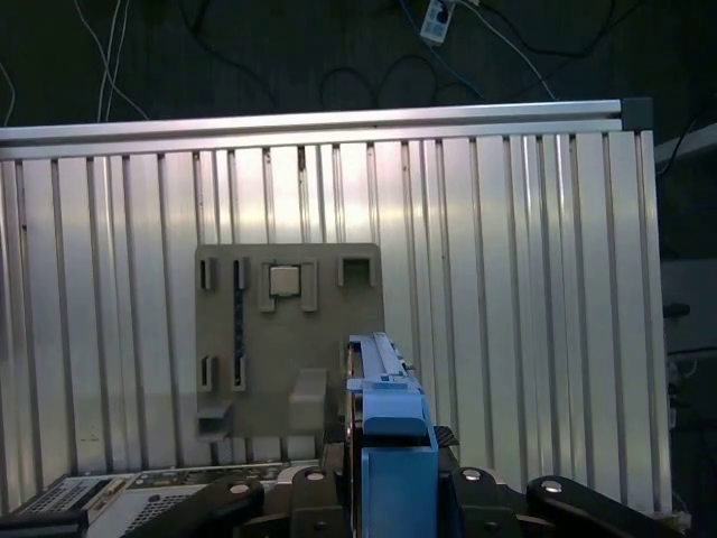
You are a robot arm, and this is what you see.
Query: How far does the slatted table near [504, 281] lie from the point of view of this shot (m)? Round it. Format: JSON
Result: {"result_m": 0.52}
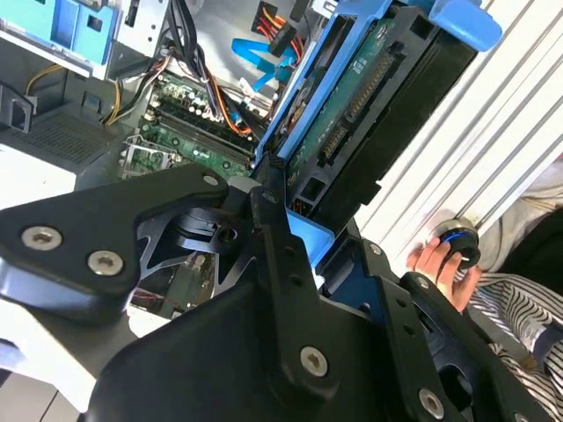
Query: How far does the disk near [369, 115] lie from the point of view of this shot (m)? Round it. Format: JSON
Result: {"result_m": 0.12}
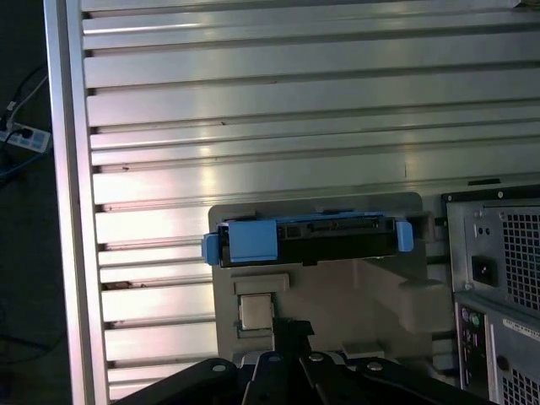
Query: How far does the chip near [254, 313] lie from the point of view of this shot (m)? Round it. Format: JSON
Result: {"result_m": 0.32}
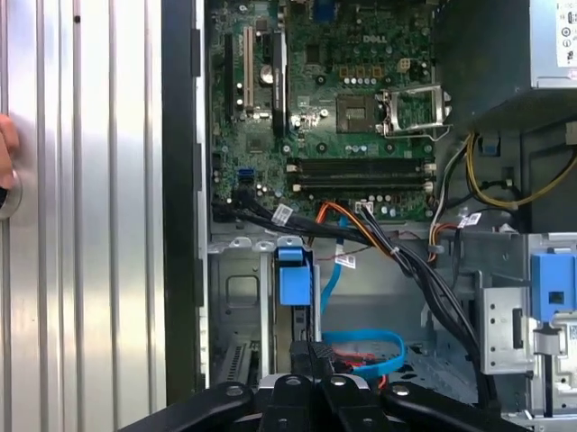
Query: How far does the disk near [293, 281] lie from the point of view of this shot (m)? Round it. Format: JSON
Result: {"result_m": 0.25}
